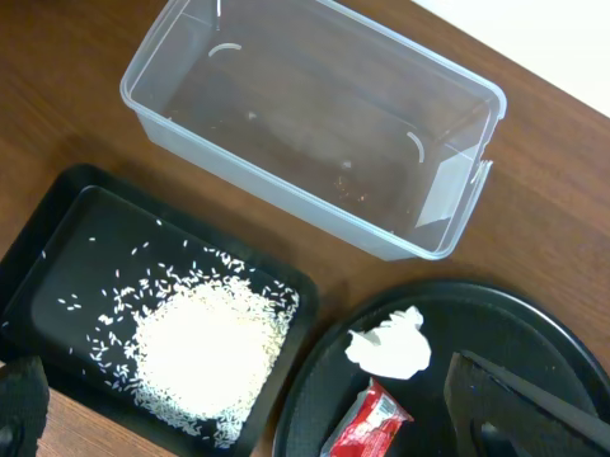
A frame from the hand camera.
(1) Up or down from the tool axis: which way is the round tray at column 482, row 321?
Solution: Down.
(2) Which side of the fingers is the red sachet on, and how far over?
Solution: Right: 10.2 centimeters.
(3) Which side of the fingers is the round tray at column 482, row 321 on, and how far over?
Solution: Right: 24.4 centimeters.
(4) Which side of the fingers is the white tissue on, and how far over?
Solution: Right: 12.8 centimeters.
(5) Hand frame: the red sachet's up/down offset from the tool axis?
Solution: Down: 27.1 centimeters.
